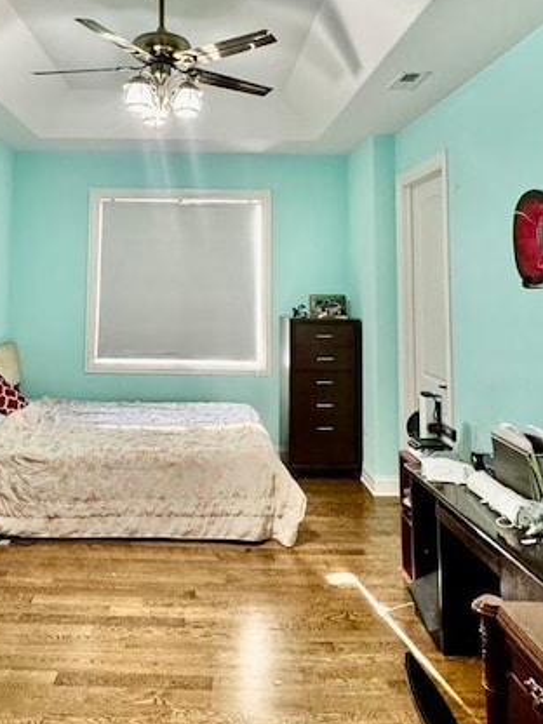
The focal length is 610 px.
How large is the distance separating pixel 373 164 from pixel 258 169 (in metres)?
1.11

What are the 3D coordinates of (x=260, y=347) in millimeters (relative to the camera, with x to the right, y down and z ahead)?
(-122, -186, 5454)

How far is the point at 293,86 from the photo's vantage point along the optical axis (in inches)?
166

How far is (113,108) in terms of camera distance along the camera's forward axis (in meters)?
4.42

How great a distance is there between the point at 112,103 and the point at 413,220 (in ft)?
8.07

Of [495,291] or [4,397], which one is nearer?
[495,291]

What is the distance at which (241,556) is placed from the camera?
3.72 meters

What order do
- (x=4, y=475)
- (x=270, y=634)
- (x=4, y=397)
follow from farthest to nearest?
(x=4, y=397), (x=4, y=475), (x=270, y=634)

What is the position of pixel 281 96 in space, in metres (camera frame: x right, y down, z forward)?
(0.08, -2.07, 4.44)

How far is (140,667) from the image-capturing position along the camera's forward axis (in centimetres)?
265

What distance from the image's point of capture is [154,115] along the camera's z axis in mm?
2692

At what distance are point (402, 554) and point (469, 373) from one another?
99 centimetres

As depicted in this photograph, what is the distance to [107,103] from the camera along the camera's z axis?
438 cm

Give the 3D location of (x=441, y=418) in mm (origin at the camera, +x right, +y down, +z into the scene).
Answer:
(972, 270, 3897)

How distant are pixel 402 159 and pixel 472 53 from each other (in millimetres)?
1529

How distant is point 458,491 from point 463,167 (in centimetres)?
172

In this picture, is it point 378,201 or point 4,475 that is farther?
point 378,201

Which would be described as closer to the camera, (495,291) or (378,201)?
(495,291)

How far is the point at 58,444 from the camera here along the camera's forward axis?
3.80 metres

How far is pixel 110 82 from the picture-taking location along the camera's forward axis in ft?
13.4

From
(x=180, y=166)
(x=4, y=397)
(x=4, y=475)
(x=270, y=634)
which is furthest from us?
(x=180, y=166)

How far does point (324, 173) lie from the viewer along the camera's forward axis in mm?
5296

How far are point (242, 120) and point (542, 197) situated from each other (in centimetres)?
281
